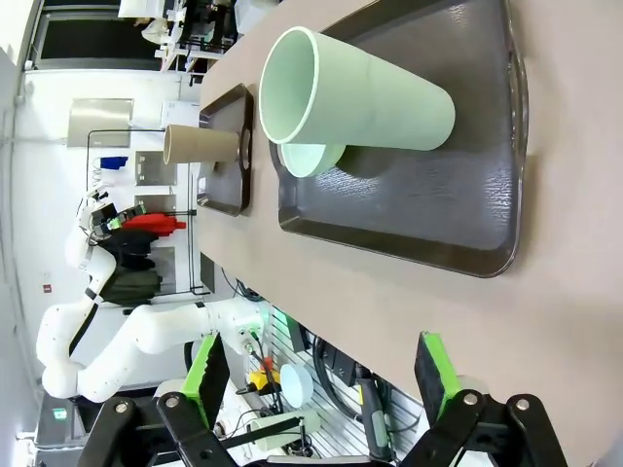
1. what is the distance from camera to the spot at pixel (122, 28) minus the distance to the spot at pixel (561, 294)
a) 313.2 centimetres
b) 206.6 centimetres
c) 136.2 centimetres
a
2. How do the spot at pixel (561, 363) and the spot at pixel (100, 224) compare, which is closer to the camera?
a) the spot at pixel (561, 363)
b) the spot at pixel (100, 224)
a
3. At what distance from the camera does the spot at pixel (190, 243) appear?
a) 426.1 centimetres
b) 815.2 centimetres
a
